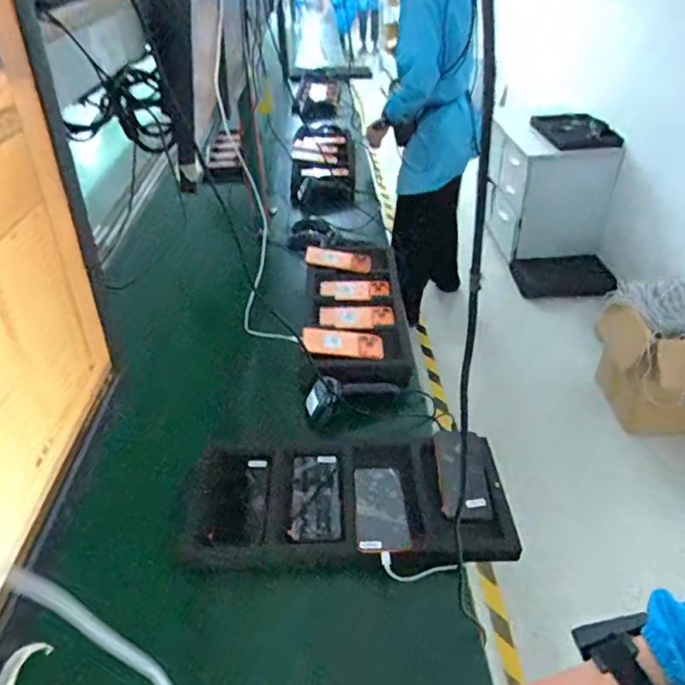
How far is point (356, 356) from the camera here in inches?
44.14

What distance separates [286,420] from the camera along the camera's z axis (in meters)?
1.012

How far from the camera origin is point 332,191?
5.662 feet

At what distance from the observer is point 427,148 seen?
76.38 inches

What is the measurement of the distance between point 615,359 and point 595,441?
628 mm

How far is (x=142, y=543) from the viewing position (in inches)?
31.24

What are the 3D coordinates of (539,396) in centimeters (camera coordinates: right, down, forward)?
(85.1, 23.2, 235.0)

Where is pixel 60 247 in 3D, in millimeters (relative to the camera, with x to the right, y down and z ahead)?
(-183, -61, 352)

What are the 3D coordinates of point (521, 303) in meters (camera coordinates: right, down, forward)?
(0.767, -0.167, 2.330)

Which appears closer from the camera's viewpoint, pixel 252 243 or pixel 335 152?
pixel 252 243

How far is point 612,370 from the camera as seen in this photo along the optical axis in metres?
1.650

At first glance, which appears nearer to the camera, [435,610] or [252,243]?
[435,610]

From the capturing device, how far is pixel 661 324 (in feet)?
5.309

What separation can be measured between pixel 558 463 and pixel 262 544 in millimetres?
1666

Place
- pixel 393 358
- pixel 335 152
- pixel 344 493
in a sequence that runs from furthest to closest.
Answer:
pixel 335 152 → pixel 393 358 → pixel 344 493

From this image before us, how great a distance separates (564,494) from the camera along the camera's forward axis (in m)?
2.086

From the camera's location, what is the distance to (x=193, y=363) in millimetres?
991

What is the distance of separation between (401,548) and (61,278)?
0.603 m

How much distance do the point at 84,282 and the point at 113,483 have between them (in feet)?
1.713

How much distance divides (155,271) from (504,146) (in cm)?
197.4

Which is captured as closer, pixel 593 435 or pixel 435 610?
pixel 435 610

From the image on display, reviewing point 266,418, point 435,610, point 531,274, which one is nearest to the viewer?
point 435,610

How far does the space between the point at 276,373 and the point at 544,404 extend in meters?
1.641
